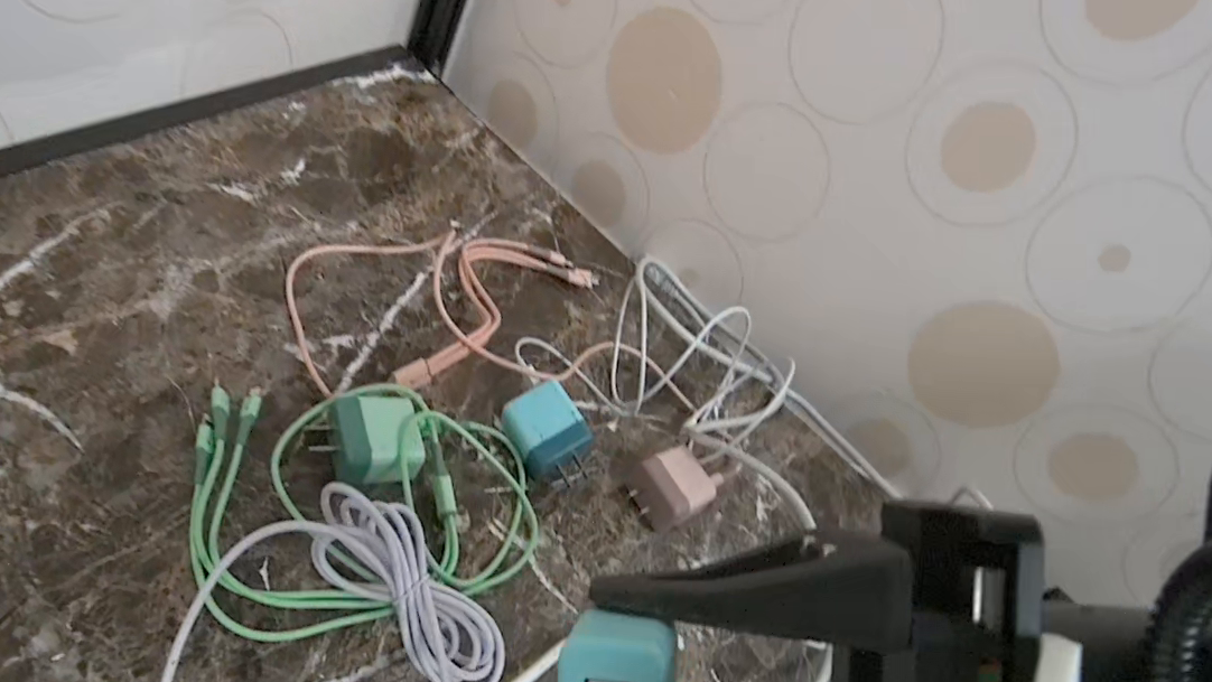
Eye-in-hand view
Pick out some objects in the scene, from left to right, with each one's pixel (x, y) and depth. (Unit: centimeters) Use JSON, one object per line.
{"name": "green charger", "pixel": [379, 441], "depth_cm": 40.2}
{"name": "blue charger", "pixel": [549, 433], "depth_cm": 45.1}
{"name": "pink charger", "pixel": [670, 487], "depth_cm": 47.6}
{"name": "white cable", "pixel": [724, 337], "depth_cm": 64.4}

